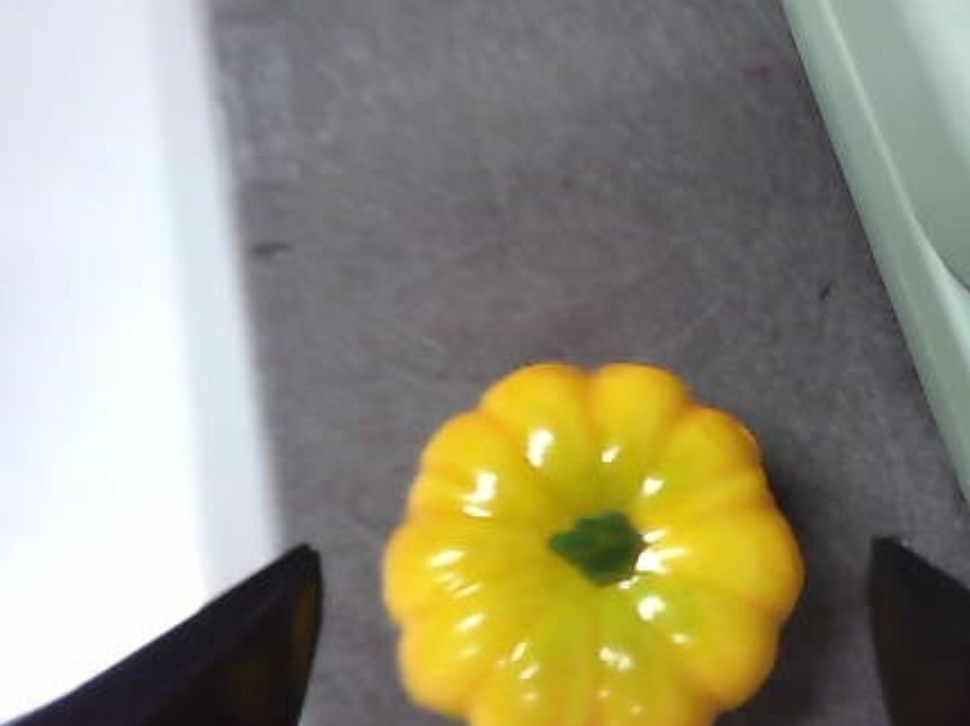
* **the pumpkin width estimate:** 0.075 m
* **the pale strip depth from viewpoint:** 0.252 m
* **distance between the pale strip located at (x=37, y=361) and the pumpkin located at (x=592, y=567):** 0.158 m
